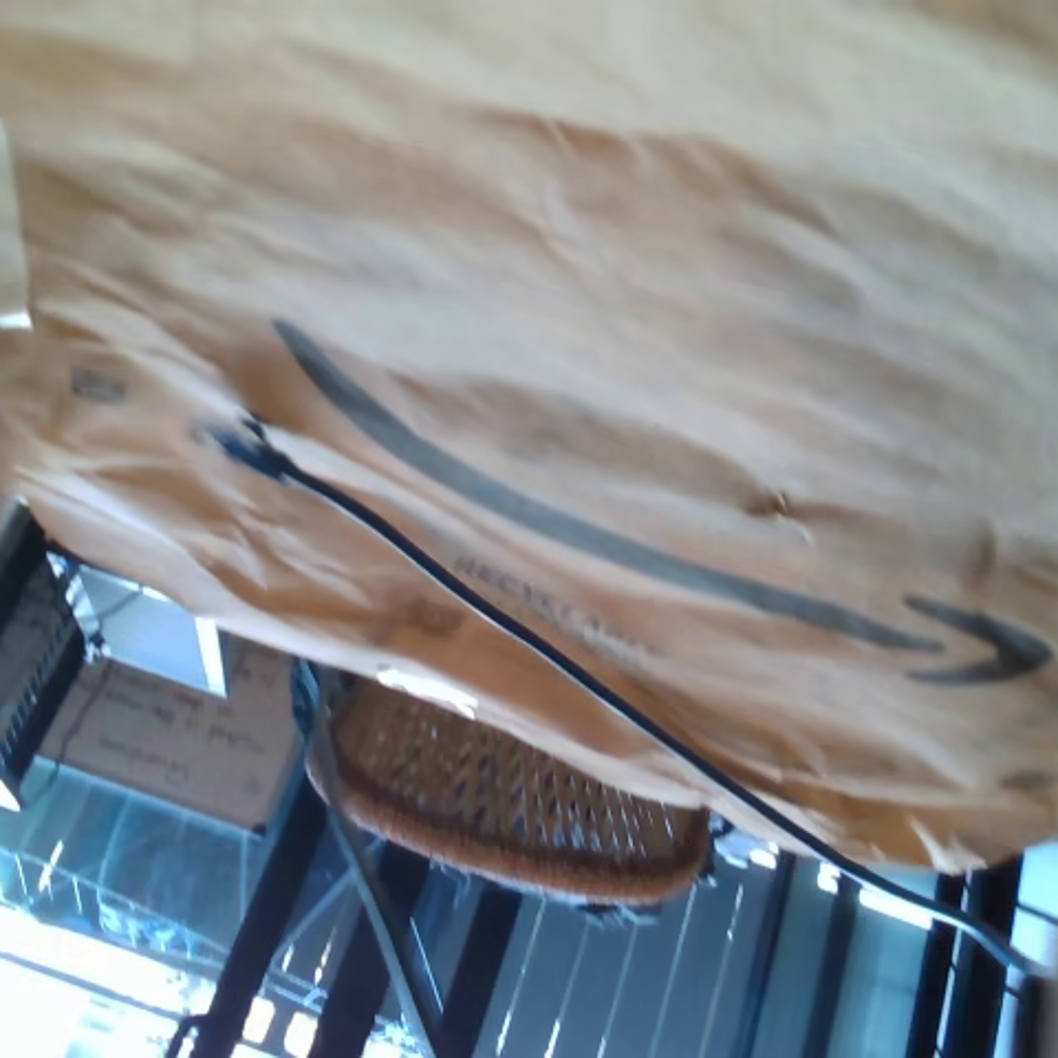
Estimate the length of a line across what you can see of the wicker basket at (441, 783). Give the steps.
True span ≈ 48.0 cm
Opposite edges: (333, 744), (693, 881)
Span in the image = √((693 - 333)² + (881 - 744)²) = 385 px
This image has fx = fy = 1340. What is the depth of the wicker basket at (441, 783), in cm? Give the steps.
Distance = focal length · true span / span in the image = 1340 · 48.0 / 385 = 167.1 cm
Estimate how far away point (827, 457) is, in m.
0.36
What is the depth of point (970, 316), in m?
0.28
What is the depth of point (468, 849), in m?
1.55
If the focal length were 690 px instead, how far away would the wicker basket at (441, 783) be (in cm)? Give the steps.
Distance = focal length · true span / span in the image = 690 · 48.0 / 385 = 86.0 cm
